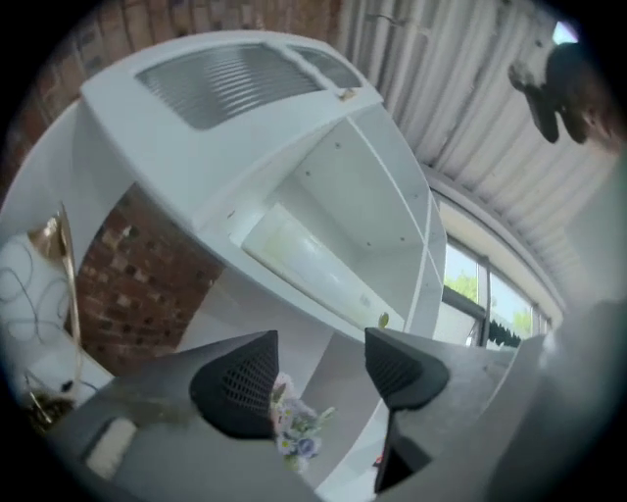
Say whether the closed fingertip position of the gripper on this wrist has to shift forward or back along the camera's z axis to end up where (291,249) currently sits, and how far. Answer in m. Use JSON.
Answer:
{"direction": "forward", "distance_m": 0.040}

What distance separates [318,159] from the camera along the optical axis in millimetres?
324

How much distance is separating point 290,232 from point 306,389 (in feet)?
1.566

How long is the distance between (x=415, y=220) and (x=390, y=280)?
24.4 centimetres

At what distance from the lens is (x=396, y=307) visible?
32.2 cm

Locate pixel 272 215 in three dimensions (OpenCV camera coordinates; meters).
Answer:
(-0.044, -0.038, 0.142)

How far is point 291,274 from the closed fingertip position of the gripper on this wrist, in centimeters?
6.1

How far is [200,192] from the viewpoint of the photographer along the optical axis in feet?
0.291

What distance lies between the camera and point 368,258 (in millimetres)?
506

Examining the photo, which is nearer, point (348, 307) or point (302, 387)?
point (348, 307)

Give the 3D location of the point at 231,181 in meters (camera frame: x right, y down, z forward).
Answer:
(-0.067, -0.056, 0.101)

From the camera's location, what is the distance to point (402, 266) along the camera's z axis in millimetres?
383

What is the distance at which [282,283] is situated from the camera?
0.477 ft

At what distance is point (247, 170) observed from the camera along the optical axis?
10.8cm

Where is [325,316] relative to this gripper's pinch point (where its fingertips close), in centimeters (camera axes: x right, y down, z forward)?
(0.3, 2.2, 5.7)

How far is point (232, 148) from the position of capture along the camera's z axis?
10.0cm

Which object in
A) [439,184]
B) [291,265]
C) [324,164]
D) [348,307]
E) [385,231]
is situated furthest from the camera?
[439,184]

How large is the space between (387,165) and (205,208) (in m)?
0.635

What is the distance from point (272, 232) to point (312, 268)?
56 mm

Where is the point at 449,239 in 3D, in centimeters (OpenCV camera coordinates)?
(138.4, -13.8, 123.4)

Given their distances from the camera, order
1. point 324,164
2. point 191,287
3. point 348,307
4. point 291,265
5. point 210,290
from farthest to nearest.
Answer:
1. point 210,290
2. point 191,287
3. point 324,164
4. point 348,307
5. point 291,265

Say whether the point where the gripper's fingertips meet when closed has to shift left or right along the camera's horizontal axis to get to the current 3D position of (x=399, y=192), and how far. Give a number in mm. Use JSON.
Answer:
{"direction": "right", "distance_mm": 179}

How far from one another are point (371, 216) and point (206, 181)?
38.7cm

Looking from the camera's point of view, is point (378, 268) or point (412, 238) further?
point (378, 268)

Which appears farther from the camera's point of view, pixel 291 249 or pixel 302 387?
pixel 302 387

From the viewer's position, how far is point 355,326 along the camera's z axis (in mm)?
191

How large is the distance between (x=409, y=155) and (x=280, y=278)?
0.610 metres
